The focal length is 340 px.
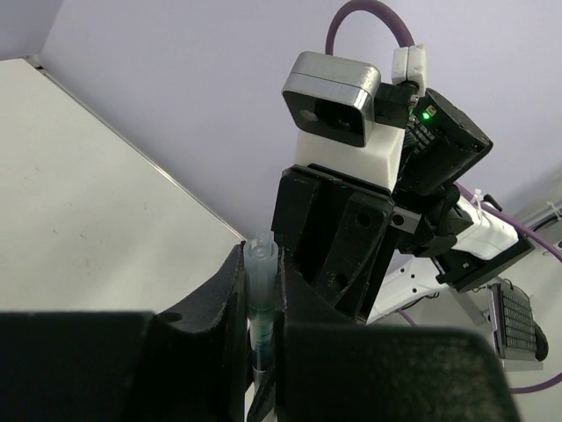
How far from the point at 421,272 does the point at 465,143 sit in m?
0.362

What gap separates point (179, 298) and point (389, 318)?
1.765ft

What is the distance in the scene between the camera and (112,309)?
48.9cm

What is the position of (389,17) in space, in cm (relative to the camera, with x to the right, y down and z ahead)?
(5.9, -10.5, 18.2)

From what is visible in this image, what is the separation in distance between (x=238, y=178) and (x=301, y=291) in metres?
0.734

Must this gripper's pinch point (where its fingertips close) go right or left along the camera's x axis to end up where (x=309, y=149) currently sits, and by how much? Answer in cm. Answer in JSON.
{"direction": "right", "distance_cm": 2.3}

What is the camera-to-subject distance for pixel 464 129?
21.5 centimetres

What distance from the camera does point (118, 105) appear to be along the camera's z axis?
2.484 ft

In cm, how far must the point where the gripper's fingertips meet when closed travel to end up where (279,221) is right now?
4.2

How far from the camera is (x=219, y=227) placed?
31.30 inches

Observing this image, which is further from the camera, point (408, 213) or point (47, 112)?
point (47, 112)

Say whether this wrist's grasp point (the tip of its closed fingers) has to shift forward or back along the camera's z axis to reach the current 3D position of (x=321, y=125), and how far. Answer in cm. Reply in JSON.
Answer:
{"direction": "forward", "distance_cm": 2.9}

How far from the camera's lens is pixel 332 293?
175mm

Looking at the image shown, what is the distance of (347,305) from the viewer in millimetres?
199

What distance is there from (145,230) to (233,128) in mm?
292

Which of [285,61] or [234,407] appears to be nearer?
[234,407]

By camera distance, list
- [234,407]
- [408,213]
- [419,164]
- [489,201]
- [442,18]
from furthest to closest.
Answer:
[442,18]
[489,201]
[419,164]
[408,213]
[234,407]

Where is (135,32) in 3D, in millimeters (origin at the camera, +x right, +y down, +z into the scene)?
(-288, -361, 681)

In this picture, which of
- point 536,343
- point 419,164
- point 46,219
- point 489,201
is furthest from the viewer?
point 536,343

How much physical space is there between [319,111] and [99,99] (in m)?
0.750

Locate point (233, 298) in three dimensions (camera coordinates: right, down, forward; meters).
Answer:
(-0.012, 0.022, 0.089)

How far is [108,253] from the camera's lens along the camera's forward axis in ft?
1.770

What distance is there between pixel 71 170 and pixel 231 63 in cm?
36.2

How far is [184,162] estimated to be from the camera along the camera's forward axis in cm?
80.7

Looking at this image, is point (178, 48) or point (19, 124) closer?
point (19, 124)

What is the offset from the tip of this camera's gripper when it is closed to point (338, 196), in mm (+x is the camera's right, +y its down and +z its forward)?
(37, -27, 36)

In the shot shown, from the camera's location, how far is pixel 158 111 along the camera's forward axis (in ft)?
2.475
